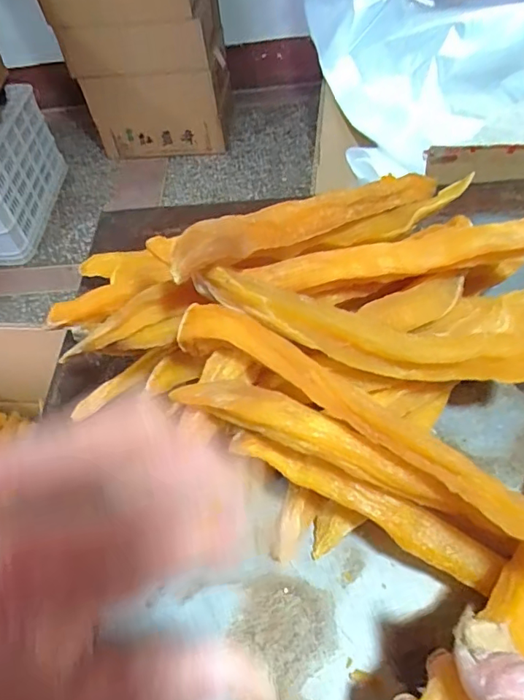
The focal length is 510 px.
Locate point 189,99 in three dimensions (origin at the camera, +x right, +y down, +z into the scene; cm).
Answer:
(-23.1, -79.6, 163.4)

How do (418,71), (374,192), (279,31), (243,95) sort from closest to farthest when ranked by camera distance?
(374,192), (418,71), (243,95), (279,31)

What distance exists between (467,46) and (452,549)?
1.779 feet

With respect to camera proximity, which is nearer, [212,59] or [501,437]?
[501,437]

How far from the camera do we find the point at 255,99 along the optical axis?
79.43 inches

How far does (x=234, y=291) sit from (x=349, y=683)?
6.39 inches

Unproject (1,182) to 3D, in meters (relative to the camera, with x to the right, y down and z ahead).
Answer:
(-0.735, -0.473, 1.448)

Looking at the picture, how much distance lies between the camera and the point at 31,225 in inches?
62.73

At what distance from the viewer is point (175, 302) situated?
0.807 feet

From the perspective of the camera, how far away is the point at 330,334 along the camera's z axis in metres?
0.220

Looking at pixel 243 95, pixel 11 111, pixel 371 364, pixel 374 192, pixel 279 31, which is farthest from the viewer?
pixel 279 31

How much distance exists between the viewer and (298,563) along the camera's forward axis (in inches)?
8.96

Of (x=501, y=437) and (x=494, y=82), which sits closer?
(x=501, y=437)

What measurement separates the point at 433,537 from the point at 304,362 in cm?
8.8

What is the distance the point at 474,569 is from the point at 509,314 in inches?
4.48

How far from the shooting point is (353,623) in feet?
0.703

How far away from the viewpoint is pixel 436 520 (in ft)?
0.686

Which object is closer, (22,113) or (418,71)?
(418,71)

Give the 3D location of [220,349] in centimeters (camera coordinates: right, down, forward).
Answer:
(-1.8, 0.0, 22.4)

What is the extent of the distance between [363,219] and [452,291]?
0.056m

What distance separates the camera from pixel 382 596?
219 millimetres

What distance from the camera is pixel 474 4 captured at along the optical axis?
530 mm

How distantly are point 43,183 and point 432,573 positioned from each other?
1.814 metres
